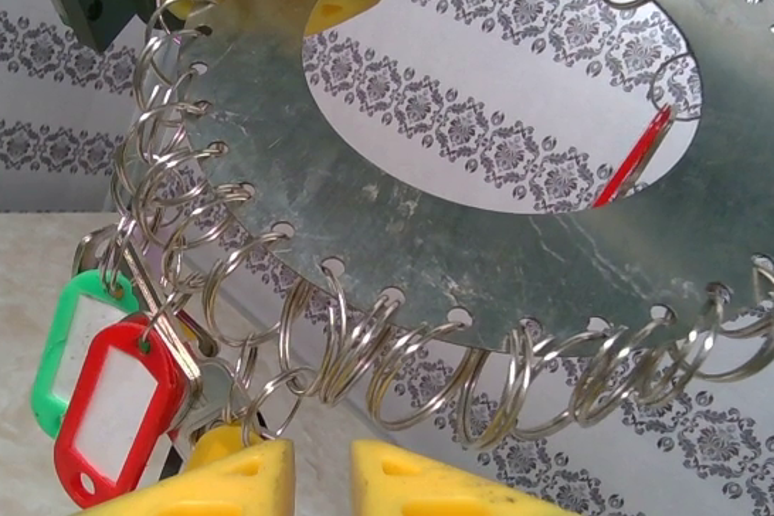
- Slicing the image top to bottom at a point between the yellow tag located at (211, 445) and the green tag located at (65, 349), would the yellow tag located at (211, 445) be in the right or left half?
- Right
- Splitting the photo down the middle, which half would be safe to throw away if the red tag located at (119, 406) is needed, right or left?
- Right
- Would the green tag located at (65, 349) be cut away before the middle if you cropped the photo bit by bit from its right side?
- No
